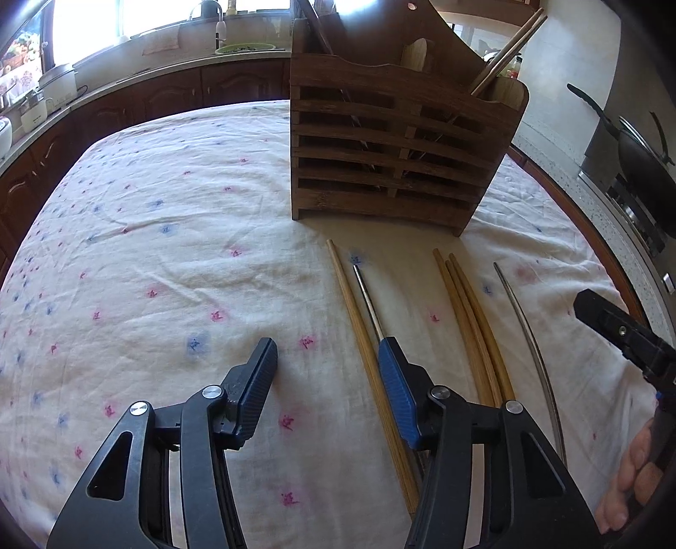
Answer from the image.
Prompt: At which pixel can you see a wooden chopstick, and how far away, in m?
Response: x=359, y=330, 0.134 m

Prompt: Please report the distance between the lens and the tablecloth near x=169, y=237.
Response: 0.161 m

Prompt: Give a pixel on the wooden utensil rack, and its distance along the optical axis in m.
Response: x=393, y=139, 0.135 m

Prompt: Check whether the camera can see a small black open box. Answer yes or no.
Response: No

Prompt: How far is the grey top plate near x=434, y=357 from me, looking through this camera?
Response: I don't see any grey top plate in this image.

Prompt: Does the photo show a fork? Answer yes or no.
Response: No

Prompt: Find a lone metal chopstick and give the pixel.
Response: x=524, y=321

